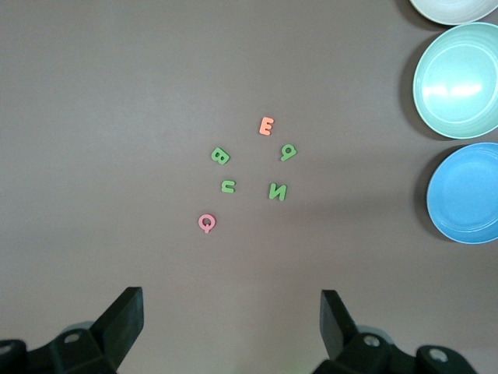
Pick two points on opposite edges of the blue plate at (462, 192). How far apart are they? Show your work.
Physical size: about 18.6 cm
Edges: (462, 148), (462, 242)
Apparent size = 242 - 148 = 94 px
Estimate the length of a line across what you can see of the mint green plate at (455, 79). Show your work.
Physical size: about 19.1 cm
Edges: (455, 27), (455, 138)
Apparent size = 138 - 27 = 111 px
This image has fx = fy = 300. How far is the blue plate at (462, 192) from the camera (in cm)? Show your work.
Distance from the camera = focal length * physical size / apparent size = 300 * 18.6 / 94 = 59.4 cm
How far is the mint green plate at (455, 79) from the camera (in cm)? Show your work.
Distance from the camera = focal length * physical size / apparent size = 300 * 19.1 / 111 = 51.6 cm
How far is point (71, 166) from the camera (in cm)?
59.5
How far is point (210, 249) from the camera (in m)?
0.622
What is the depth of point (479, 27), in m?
0.521
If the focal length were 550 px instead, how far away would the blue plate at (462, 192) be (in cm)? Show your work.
Distance from the camera = focal length * physical size / apparent size = 550 * 18.6 / 94 = 108.8 cm
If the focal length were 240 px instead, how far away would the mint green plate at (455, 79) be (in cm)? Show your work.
Distance from the camera = focal length * physical size / apparent size = 240 * 19.1 / 111 = 41.3 cm
